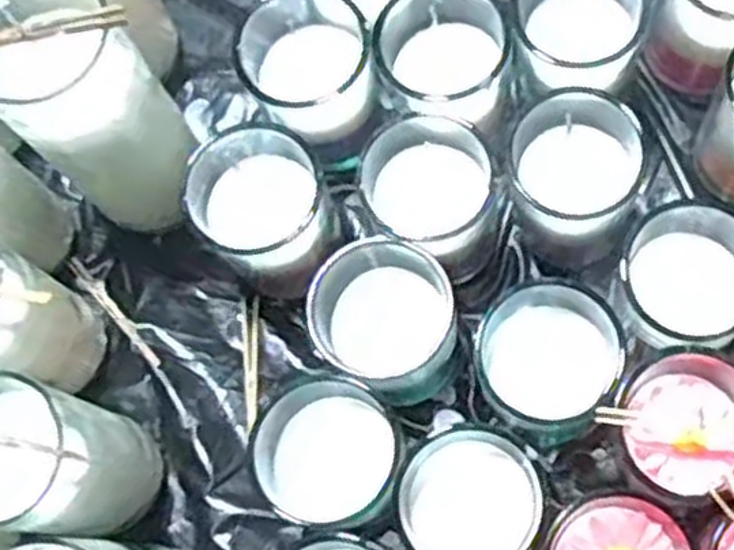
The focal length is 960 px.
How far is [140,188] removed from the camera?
548mm

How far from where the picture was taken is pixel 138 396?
565 mm

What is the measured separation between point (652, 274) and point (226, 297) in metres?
0.251

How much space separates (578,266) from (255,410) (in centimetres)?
20.1

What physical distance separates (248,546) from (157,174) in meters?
0.208

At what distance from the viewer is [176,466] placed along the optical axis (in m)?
0.556

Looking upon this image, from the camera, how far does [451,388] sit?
0.543 meters

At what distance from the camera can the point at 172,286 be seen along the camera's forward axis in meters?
0.577

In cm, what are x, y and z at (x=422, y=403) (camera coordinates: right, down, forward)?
(3.2, 7.3, 54.3)

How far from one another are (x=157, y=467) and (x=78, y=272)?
0.125 metres

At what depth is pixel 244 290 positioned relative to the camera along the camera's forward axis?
0.572 meters

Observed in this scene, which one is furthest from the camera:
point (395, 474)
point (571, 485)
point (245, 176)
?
point (245, 176)

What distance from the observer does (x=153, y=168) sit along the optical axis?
0.538 metres

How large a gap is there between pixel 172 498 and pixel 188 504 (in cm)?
1.1

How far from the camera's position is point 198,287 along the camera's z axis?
22.61 inches

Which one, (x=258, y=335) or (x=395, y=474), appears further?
(x=258, y=335)

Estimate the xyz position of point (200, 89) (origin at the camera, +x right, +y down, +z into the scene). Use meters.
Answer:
(-0.101, -0.115, 0.615)

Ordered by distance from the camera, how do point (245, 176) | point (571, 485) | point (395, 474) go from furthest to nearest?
1. point (245, 176)
2. point (571, 485)
3. point (395, 474)

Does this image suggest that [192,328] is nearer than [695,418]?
No

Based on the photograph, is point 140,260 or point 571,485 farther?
point 140,260

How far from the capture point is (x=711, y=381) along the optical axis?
1.526ft

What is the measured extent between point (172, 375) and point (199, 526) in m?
0.086

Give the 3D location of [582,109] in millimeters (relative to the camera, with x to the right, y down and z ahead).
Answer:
(111, -86, 492)
